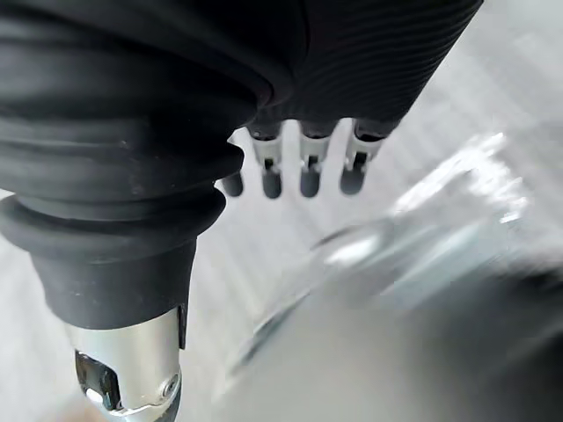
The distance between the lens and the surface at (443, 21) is 7 cm.
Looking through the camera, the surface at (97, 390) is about 7 cm away.
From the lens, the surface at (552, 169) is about 48 cm away.
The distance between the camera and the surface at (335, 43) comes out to 6 cm.
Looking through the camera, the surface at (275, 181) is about 18 cm away.
